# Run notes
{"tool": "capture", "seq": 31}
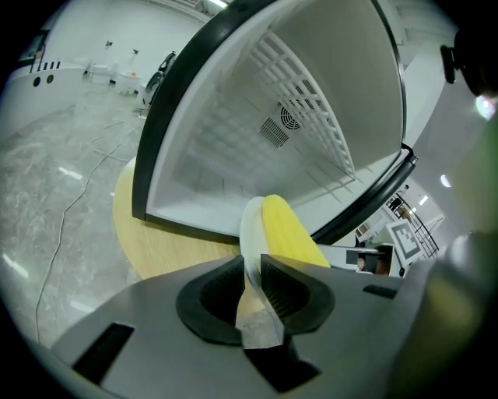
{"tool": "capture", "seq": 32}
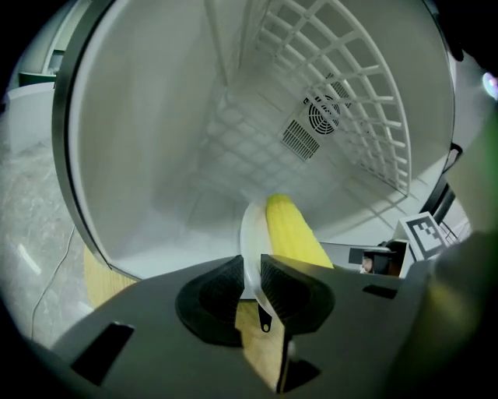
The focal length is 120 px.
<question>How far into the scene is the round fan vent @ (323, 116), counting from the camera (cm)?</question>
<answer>18.1 cm</answer>
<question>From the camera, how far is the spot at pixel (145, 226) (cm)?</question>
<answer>9.4 cm</answer>
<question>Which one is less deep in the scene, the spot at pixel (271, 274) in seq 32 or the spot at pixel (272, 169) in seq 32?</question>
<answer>the spot at pixel (271, 274) in seq 32</answer>
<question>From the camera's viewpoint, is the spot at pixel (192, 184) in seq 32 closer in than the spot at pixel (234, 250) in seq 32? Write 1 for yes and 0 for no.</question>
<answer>0</answer>
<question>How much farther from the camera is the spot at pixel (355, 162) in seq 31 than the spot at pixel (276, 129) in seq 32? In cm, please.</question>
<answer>5.4 cm</answer>
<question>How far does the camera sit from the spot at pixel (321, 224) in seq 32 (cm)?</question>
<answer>29.1 cm</answer>
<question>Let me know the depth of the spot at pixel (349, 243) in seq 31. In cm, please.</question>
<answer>27.2 cm</answer>
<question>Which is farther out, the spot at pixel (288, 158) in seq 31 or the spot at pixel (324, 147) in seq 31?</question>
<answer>the spot at pixel (288, 158) in seq 31</answer>
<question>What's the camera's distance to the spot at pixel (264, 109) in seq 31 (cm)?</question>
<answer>25.0 cm</answer>
